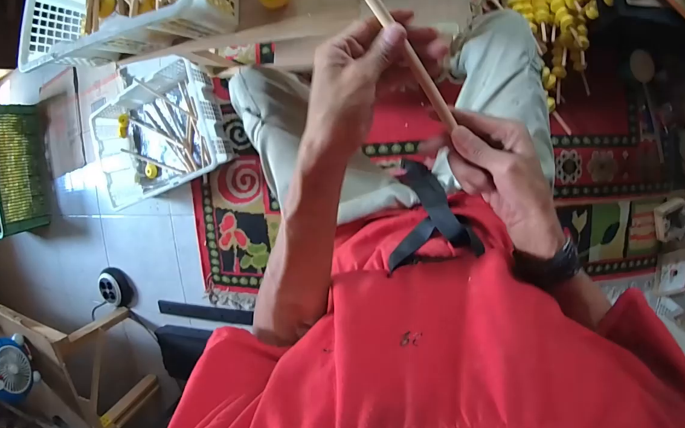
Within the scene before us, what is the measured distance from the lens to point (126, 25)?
1.021 ft

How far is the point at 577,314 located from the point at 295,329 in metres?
0.28

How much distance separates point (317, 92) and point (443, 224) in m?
0.23

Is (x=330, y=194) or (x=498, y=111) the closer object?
(x=330, y=194)

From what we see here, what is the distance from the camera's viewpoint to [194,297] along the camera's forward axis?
4.144 ft

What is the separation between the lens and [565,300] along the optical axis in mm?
311

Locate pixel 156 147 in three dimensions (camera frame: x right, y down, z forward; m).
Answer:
(-0.616, -0.209, 1.107)

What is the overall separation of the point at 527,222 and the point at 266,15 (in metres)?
0.41

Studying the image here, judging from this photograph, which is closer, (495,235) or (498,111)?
(495,235)

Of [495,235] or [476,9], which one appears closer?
[495,235]

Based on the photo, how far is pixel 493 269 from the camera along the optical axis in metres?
0.31

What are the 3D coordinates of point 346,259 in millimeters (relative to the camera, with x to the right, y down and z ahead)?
(5, 59, 484)

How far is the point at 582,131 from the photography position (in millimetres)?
900

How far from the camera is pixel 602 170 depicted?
91.3 cm

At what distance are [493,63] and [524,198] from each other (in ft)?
1.07

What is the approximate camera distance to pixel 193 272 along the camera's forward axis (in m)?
1.24

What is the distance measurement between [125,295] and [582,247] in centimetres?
168.0

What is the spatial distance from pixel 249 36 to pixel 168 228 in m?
0.99

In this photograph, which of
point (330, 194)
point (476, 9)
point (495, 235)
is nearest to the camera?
point (330, 194)

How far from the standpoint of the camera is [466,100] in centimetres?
54.7

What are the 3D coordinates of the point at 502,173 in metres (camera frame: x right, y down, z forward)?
(0.133, -0.032, 0.289)

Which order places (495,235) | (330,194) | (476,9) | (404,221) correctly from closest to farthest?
(330,194), (495,235), (404,221), (476,9)

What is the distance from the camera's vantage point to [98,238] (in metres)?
1.37
